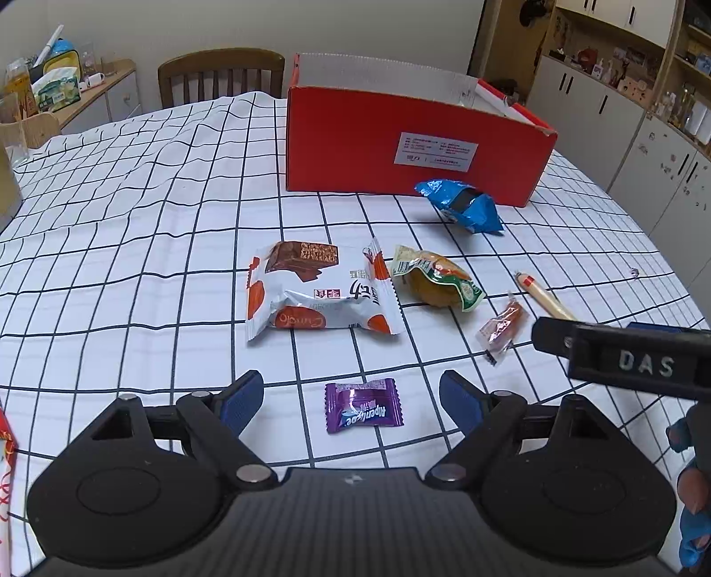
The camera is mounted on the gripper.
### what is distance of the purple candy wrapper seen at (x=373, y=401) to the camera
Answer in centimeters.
17.2 cm

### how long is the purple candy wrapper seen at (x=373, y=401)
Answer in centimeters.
4.0 cm

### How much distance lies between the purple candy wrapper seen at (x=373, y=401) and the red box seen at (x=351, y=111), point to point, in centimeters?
21.9 cm

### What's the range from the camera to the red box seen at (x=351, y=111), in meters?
0.241 m

